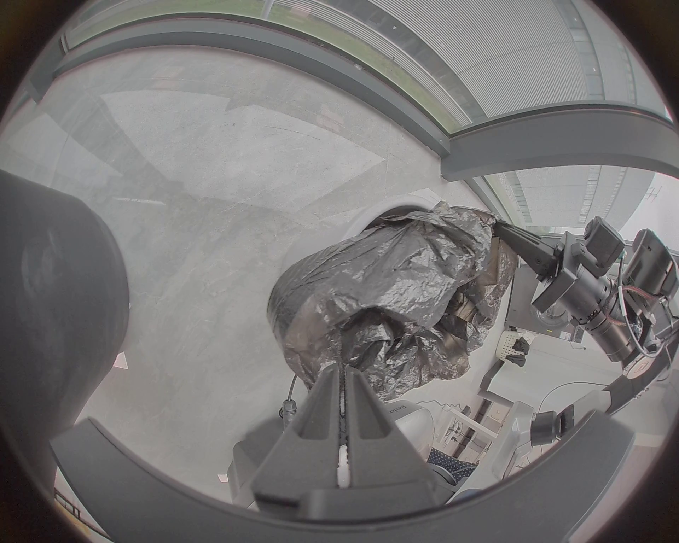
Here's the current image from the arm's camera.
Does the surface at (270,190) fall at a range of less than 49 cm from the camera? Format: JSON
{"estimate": true}

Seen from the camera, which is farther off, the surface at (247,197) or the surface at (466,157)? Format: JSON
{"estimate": "surface at (466,157)"}

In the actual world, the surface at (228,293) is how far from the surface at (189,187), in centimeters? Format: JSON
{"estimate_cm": 20.1}

